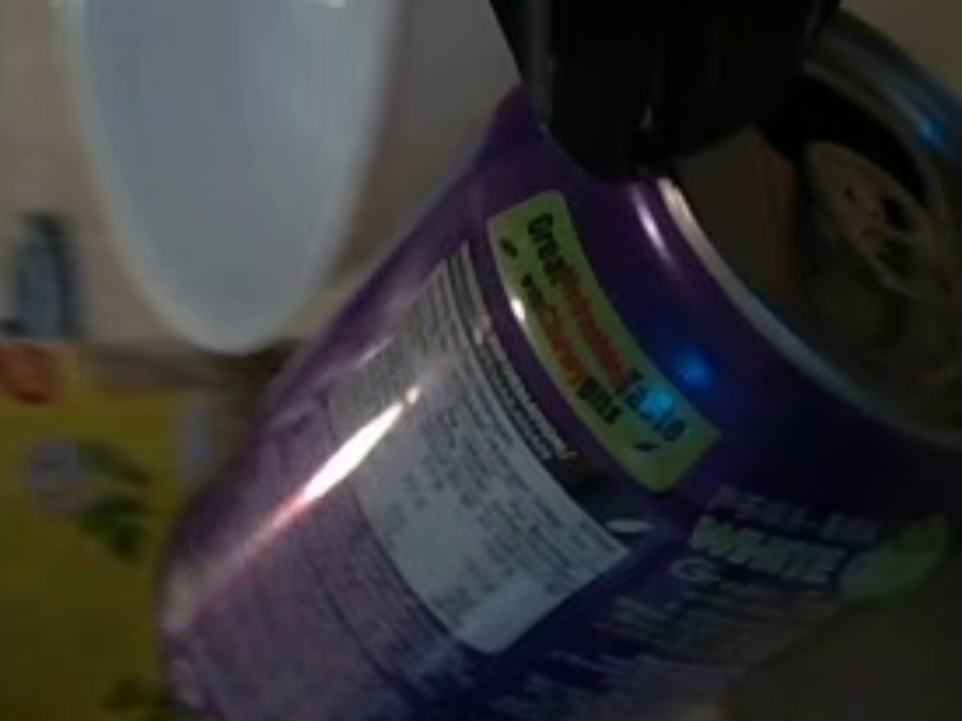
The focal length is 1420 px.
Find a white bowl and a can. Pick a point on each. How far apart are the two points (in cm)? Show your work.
White bowl: at (295, 68), depth ≈ 30.6 cm
Can: at (613, 435), depth ≈ 12.9 cm
Offset in the image plane ≈ 8.9 cm
Depth offset = 30.6 - 12.9 = 17.7 cm
Total distance = √(offset in the image plane² + depth offset²) = √(8.9² + 17.7²) = 19.8 cm
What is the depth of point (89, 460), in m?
0.235
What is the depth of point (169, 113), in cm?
30.7
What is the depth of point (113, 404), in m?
0.248
